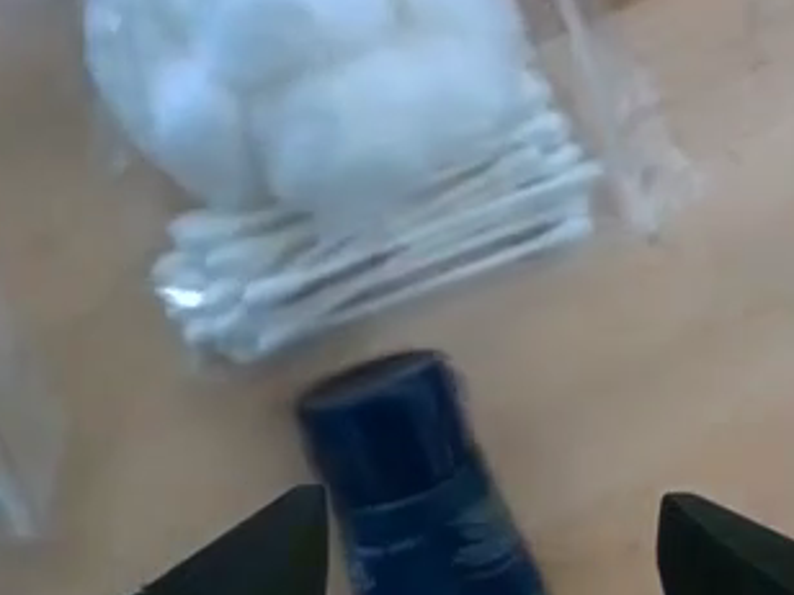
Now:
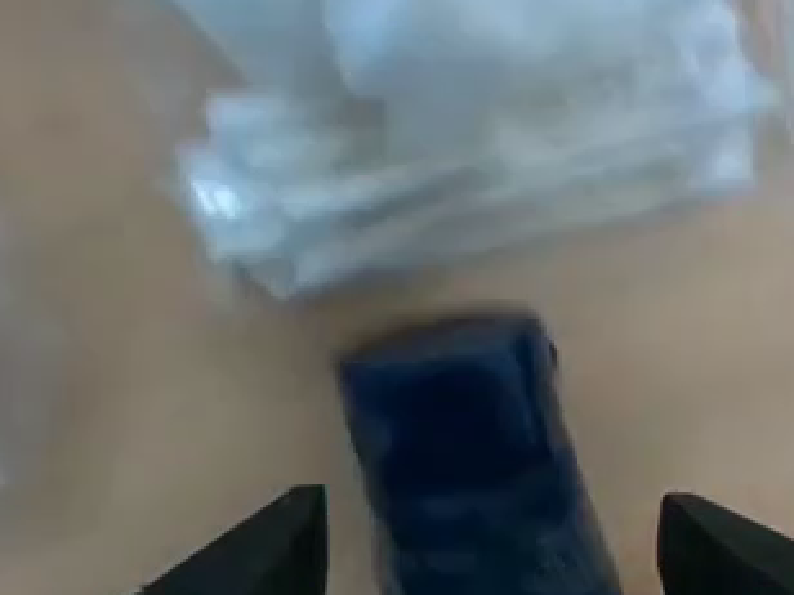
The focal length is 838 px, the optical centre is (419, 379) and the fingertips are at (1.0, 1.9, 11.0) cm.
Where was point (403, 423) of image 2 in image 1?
[350, 447]
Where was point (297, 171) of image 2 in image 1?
[246, 266]
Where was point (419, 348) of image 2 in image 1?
[357, 387]
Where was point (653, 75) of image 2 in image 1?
[508, 168]
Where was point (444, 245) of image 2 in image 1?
[368, 308]
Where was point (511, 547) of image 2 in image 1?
[444, 531]
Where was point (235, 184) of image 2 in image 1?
[199, 281]
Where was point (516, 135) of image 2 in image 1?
[413, 222]
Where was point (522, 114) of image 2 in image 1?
[415, 207]
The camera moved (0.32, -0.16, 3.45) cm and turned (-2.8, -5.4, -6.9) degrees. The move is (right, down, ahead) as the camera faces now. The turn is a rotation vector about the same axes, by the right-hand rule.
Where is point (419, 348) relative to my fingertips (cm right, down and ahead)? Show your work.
Match in image 1: (357, 387)
Lens distortion: small
Without the rotation = (357, 387) rotated by (2.8, 5.4, 6.9) degrees = (438, 343)
Disparity in x = 438 - 419 = 19 px
Pixels from centre = 438 - 419 = 19 px
Depth = (focal length · move right - pixels from centre · move ahead) / disparity = (838 · 0.32 - 19 · 3.45) / 19 = (268.16 - 65.55) / 19 = 202.61 / 19 = 10.7 cm
Right of the camera = (x - centre x) · depth / focal length = (419 - 419) · 10.7 / 838 = 0.0 cm
Down from the camera = (y - centre y) · depth / focal length = (348 - 379) · 10.7 / 838 = -0.4 cm
From the fingertips = (right, down, depth) - fingertips = (0.0, -0.4, 10.7) - (1.0, 1.9, 11.0) = (-1.0, -2.3, -0.3) cm
Would the fingertips close on that exact spot? no
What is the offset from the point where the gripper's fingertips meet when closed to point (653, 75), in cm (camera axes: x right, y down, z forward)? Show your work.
Match in image 1: (508, 168)
Lens distortion: small
Without the rotation = (508, 168) rotated by (2.8, 5.4, 6.9) degrees = (619, 138)
Disparity in y = 138 - 75 = 63 px
Pixels from centre = 138 - 379 = -241 px
Depth = (focal length · move down - pixels from centre · move ahead) / disparity = (838 · (-0.16) - (-241) · 3.45) / 63 = (-134.08 - (-831.45)) / 63 = 697.37 / 63 = 11.1 cm
Right of the camera = (x - centre x) · depth / focal length = (653 - 419) · 11.1 / 838 = 3.1 cm
Down from the camera = (y - centre y) · depth / focal length = (75 - 379) · 11.1 / 838 = -4.0 cm
From the fingertips = (right, down, depth) - fingertips = (3.1, -4.0, 11.1) - (1.0, 1.9, 11.0) = (2.1, -5.9, 0.1) cm
Would the fingertips close on that exact spot? no
